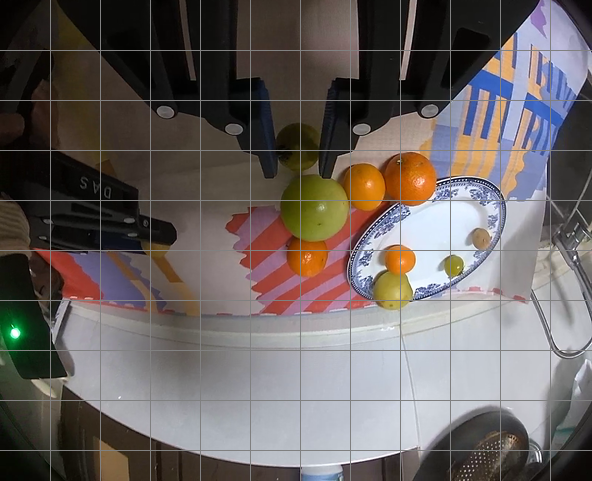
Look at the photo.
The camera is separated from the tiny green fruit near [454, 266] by twenty-four centimetres.
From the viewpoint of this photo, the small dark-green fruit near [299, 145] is twelve centimetres away.
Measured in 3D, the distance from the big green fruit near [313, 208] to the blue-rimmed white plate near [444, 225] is seventeen centimetres.
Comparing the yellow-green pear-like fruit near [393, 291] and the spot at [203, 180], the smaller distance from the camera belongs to the spot at [203, 180].
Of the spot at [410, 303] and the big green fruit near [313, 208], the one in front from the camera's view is the big green fruit near [313, 208].
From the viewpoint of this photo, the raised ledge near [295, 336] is thirty-one centimetres away.
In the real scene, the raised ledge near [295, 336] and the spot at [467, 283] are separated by thirty centimetres, point to point.
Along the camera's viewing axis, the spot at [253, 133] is eight centimetres out.
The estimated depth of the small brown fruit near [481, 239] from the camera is twenty-one centimetres.
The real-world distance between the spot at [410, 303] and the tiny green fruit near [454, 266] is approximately ten centimetres.
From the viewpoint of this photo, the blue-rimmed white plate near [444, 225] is twenty-two centimetres away.
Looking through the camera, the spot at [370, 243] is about twenty-two centimetres away.
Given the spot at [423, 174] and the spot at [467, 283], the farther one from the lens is the spot at [467, 283].
